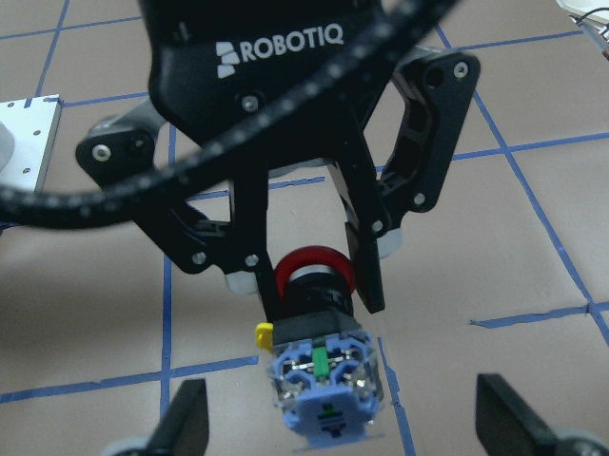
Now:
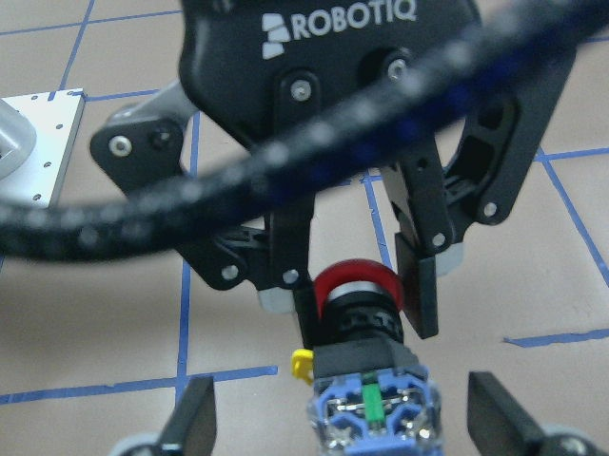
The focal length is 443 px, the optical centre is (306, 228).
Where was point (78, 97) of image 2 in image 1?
[54, 103]
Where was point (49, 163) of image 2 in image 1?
[28, 169]
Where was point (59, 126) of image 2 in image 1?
[36, 133]
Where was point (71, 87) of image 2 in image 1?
[47, 94]
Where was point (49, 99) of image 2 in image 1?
[25, 106]
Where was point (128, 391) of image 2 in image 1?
[114, 387]
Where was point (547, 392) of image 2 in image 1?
[511, 369]
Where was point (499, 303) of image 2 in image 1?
[465, 288]
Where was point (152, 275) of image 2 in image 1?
[134, 274]
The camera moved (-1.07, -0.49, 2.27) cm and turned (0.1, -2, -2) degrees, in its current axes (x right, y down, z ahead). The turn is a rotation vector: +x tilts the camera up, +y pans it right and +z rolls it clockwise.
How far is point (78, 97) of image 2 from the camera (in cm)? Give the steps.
Same point in image 1: (54, 103)
Lens distortion: small
With the camera's turn undone = (54, 103) rotated by (-0.1, 2, 2) degrees = (79, 98)
Parallax in x = 79 - 78 = 1 px, too small to triangulate
Depth by eye ~ 72.1 cm
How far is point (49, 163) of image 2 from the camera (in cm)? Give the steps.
Same point in image 1: (28, 169)
Lens distortion: small
With the camera's turn undone = (28, 169) rotated by (-0.1, 2, 2) degrees = (51, 162)
Parallax in x = 51 - 49 = 2 px, too small to triangulate
Depth by eye ~ 64.5 cm
